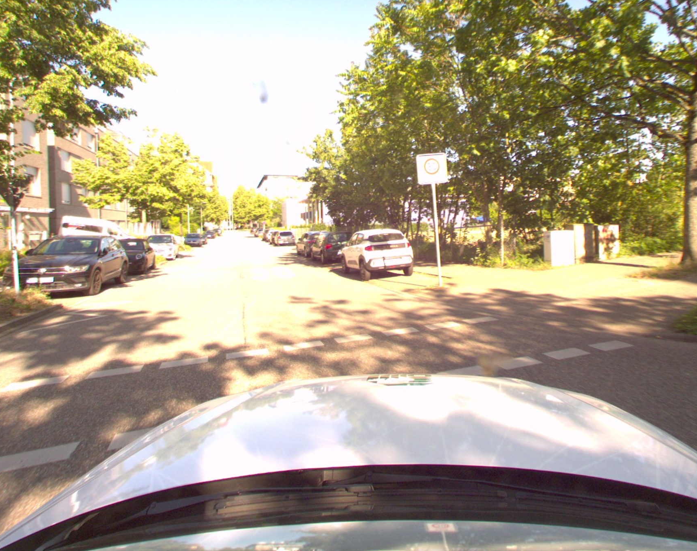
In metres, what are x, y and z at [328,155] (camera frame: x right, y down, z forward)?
(-1.41, -9.02, 29.48)

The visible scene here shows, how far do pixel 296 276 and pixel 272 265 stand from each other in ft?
17.9

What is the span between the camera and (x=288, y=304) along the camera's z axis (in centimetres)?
860

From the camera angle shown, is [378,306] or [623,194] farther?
[623,194]

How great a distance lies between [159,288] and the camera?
41.8 feet

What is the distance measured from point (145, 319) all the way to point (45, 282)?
4707 mm

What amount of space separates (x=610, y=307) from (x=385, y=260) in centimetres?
630

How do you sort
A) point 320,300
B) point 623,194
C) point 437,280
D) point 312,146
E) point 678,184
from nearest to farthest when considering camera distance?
point 320,300 < point 437,280 < point 623,194 < point 678,184 < point 312,146

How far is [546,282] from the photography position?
27.7 feet

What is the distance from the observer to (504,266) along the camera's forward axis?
37.0 ft

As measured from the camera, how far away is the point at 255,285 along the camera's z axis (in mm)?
12173

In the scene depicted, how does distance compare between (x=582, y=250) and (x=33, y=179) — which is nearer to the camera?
(x=33, y=179)

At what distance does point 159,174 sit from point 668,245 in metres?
22.4

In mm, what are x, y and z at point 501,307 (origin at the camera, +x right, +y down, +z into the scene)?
(2738, 563, 6872)

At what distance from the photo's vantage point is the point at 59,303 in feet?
31.1

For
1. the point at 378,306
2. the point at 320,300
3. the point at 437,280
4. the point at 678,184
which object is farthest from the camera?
the point at 678,184

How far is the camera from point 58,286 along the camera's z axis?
1095 cm

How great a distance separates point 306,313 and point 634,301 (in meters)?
5.77

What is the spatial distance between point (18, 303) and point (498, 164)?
38.6ft

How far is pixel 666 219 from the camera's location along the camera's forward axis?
38.4 ft

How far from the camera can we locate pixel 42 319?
28.0 feet

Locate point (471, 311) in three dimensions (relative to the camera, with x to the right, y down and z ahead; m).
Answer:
(2.18, 0.61, 6.86)

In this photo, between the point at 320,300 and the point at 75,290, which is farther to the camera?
the point at 75,290
